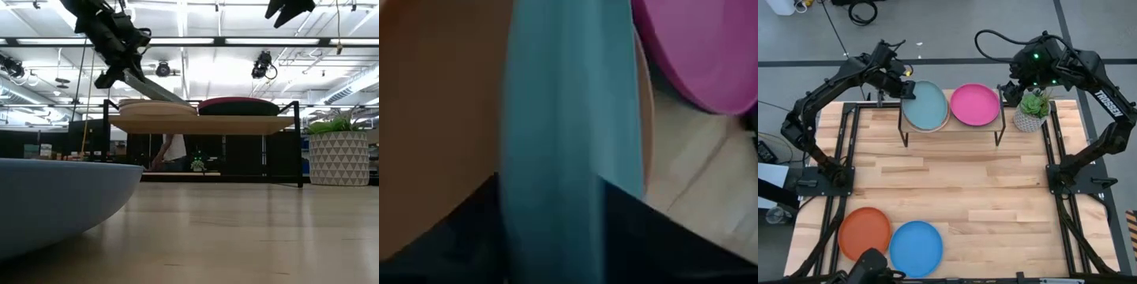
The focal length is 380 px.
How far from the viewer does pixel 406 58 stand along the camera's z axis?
137 millimetres

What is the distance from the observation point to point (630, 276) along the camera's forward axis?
7.6 centimetres

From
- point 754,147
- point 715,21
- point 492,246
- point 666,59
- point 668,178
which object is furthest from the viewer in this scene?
point 754,147

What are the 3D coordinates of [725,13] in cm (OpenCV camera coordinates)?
(12.9, -10.7, 33.3)

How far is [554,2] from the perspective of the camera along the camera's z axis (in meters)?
0.08

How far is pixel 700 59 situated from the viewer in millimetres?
308

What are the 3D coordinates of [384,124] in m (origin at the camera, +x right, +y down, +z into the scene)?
(-0.067, -0.006, 0.131)

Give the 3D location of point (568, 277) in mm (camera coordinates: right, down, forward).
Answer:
(0, 26, 75)

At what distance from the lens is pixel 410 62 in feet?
0.46

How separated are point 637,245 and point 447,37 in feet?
0.38

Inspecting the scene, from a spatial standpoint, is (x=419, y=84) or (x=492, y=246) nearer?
(x=492, y=246)

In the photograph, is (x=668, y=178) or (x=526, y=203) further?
(x=668, y=178)

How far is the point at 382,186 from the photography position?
0.13m

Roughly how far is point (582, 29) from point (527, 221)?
4.0 centimetres

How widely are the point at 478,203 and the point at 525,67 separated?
31 millimetres

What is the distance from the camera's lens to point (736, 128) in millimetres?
681

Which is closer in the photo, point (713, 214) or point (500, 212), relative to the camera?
point (500, 212)

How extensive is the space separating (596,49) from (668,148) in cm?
49.7

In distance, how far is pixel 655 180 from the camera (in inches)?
21.08

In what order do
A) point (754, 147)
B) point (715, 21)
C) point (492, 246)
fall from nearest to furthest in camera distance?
point (492, 246) → point (715, 21) → point (754, 147)

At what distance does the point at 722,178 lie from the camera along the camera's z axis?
2.122 ft

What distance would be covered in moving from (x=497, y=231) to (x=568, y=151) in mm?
21

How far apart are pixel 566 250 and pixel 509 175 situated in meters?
0.02
